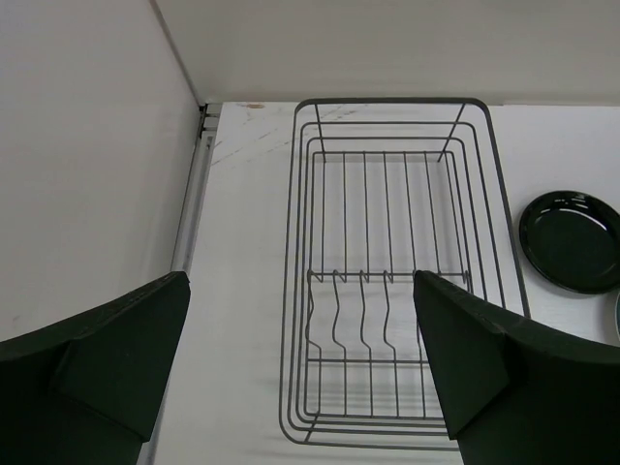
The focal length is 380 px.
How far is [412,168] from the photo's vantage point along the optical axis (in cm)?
57.7

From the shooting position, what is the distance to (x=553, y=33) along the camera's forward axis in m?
0.505

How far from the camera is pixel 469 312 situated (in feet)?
0.332

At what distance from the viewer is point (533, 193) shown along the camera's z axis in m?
0.552

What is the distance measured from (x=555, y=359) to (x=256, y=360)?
44.8cm

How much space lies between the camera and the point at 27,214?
0.310 m

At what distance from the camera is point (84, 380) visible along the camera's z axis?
0.264 feet

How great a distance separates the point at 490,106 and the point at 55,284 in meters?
0.646

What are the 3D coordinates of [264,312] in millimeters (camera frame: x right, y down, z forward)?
(-63, 99, 503)

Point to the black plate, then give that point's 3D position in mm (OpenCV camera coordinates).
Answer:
(573, 239), at (358, 2, 517)

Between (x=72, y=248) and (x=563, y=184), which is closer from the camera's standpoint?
(x=72, y=248)

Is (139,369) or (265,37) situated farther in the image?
(265,37)

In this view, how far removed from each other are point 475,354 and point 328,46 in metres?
0.544

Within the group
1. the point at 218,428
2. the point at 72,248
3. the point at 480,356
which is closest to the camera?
the point at 480,356

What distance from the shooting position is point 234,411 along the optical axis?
457 mm

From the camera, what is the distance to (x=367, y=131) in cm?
60.6

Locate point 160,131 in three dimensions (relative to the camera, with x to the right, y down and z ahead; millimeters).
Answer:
(-214, -150, 530)

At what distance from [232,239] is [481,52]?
44.9 cm
